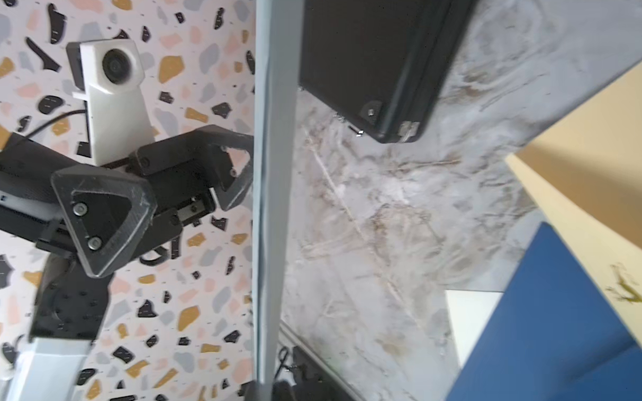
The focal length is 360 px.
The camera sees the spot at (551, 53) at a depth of 30.2 centimetres.
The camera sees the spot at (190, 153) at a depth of 26.9 centimetres.
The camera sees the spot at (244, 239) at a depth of 82.6 centimetres.
